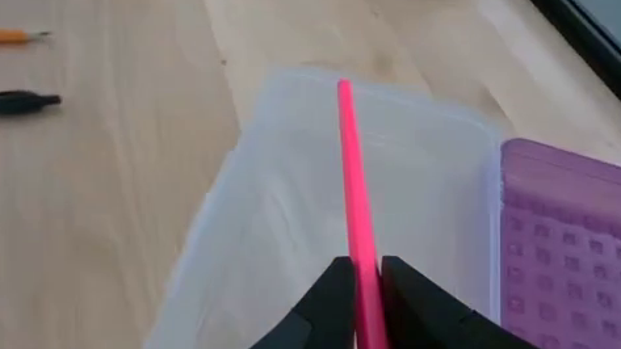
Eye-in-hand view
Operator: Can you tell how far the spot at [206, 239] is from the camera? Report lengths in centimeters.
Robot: Its depth is about 21.2 centimeters.
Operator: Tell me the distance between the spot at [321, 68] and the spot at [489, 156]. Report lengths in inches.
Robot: 5.2 inches or so.
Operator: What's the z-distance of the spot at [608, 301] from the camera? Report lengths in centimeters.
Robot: Around 21.4 centimeters.
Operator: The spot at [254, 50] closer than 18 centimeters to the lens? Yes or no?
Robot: no
